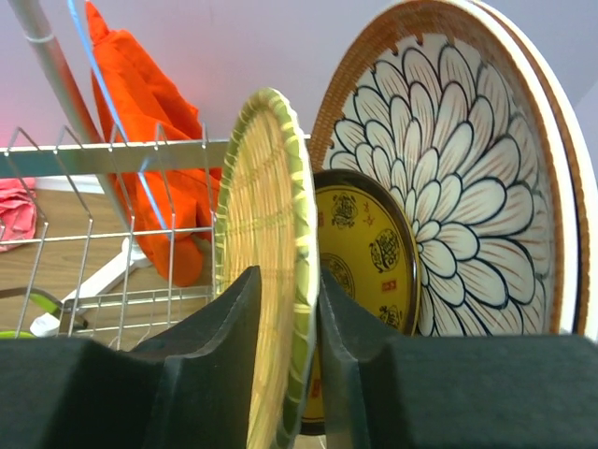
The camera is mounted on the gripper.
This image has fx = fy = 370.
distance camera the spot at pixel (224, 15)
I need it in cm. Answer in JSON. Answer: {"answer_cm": 45.8}
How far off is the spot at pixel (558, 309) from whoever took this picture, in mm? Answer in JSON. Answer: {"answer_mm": 79}
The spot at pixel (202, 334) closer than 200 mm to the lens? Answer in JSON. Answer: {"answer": true}
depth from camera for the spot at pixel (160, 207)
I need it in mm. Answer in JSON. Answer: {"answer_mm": 313}
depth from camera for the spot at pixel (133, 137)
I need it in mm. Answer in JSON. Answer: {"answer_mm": 336}
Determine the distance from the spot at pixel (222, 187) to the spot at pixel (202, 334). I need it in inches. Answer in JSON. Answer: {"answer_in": 6.9}
